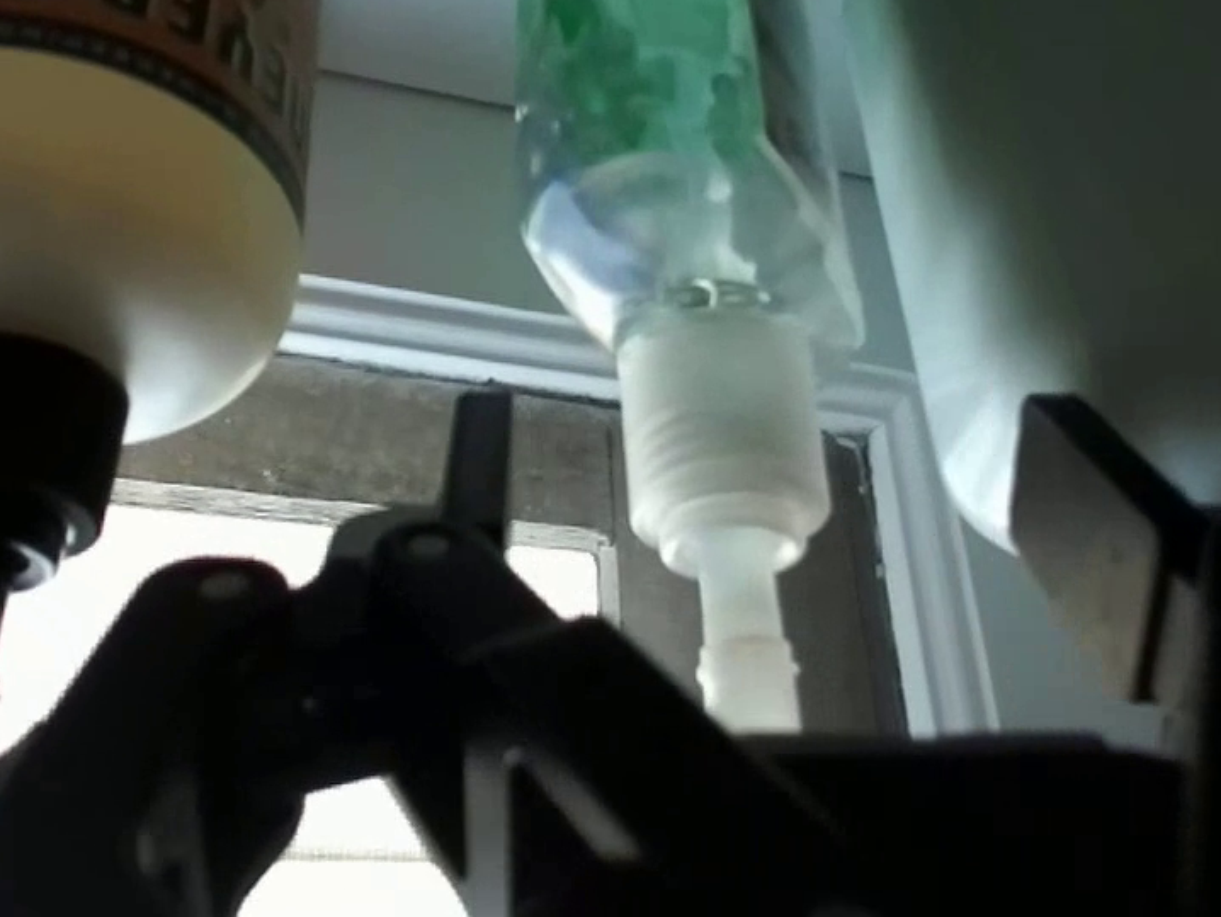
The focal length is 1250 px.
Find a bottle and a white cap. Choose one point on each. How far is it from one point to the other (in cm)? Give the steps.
Bottle: at (686, 242), depth ≈ 17.6 cm
White cap: at (723, 451), depth ≈ 16.5 cm
Gap across the image ≈ 2.9 cm
Depth gap = 17.6 − 16.5 = 1.1 cm
Distance = √(gap across the image² + depth gap²) = √(2.9² + 1.1²) = 3.1 cm
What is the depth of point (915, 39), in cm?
22.2
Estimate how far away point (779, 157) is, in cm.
18.0
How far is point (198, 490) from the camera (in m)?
0.357
